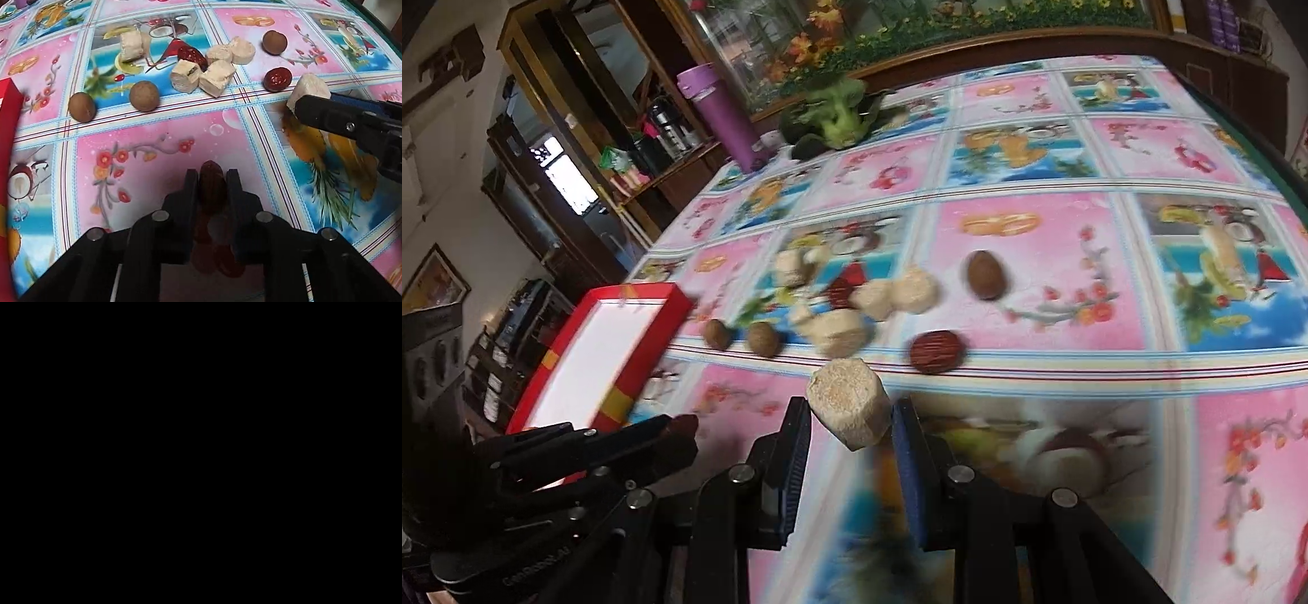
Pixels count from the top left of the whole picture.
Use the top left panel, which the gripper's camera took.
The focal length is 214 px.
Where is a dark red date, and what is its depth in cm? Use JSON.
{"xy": [211, 195], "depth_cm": 11.3}
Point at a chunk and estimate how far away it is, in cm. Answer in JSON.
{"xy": [309, 87], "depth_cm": 12.3}
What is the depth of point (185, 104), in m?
0.157
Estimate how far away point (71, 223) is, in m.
0.103
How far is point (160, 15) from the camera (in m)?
0.222
